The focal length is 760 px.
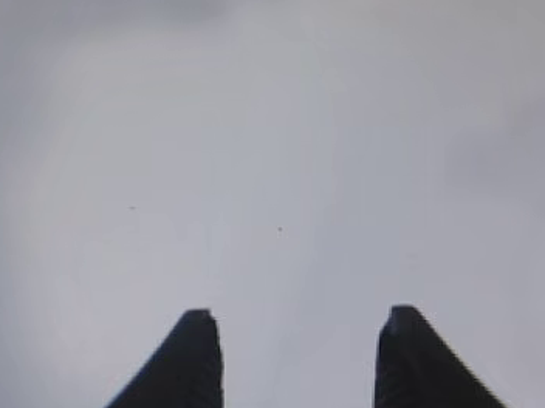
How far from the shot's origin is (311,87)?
28.9 centimetres

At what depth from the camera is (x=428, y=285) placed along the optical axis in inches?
12.40

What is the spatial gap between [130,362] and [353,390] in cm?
9.2

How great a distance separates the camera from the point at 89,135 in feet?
0.899

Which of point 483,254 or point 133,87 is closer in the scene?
point 133,87

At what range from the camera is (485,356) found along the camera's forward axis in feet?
1.073

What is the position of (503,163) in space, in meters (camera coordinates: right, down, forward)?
(0.096, -0.017, 0.313)

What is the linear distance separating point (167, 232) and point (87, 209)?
0.030 m

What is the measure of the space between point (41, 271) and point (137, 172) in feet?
0.161

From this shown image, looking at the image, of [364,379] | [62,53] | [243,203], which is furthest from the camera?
[364,379]

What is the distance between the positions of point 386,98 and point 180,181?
87 mm

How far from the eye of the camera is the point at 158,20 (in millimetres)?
272

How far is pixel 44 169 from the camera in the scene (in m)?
0.273

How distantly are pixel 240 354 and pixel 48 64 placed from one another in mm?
131

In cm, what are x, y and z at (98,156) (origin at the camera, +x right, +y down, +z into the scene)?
(-6.3, -1.7, 27.6)

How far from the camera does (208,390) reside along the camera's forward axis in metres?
0.100

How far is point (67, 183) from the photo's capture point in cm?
27.6

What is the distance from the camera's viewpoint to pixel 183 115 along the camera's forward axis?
0.918 ft

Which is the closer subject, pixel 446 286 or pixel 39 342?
pixel 39 342

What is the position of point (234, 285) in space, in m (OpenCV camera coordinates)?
(-0.015, 0.031, 0.297)

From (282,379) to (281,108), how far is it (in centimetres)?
10.9

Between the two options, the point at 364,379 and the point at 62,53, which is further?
the point at 364,379

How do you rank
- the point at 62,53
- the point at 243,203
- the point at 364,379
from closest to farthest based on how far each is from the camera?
the point at 62,53 < the point at 243,203 < the point at 364,379
